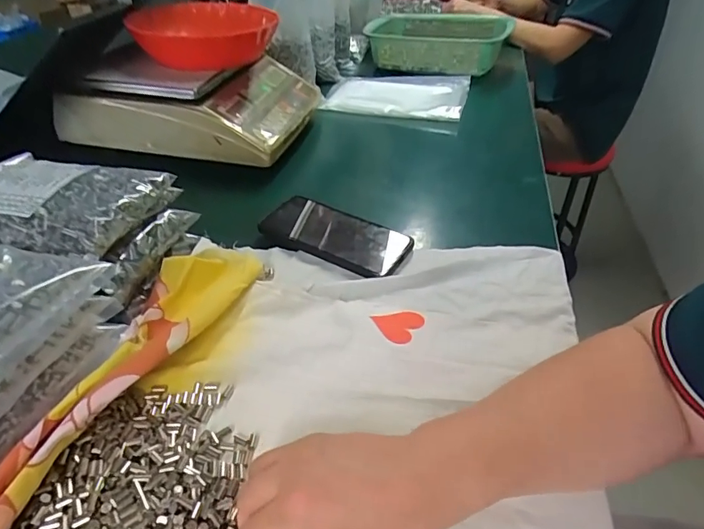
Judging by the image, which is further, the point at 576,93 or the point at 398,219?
the point at 576,93

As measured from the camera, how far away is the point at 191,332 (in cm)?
36.4

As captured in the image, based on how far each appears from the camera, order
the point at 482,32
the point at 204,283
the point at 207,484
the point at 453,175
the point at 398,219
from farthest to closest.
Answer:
1. the point at 482,32
2. the point at 453,175
3. the point at 398,219
4. the point at 204,283
5. the point at 207,484

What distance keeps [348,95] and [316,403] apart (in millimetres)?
669

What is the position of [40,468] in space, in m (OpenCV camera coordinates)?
(-0.184, 0.121, 0.265)

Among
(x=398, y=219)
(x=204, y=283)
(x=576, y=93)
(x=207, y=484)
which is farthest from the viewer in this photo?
(x=576, y=93)

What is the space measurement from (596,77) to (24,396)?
4.391 ft

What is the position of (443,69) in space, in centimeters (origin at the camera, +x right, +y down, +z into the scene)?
(18.3, -38.8, 96.1)

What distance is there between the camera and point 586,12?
1.053 m

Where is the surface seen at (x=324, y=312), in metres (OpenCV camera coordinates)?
(-0.026, 0.045, 0.431)

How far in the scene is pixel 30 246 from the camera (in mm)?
362

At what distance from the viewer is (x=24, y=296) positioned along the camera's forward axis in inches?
11.59

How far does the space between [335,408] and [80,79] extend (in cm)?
55.0

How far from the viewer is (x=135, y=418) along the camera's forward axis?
332mm

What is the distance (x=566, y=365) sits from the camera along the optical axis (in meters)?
0.315

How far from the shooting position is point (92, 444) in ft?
1.011

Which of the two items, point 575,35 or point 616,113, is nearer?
point 575,35

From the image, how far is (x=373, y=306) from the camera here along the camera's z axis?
439 mm

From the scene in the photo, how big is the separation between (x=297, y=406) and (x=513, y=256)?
0.949 ft

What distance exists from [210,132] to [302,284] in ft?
0.941

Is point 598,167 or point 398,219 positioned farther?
point 598,167

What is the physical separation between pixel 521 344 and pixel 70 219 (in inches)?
15.26

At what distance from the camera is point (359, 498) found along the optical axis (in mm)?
226
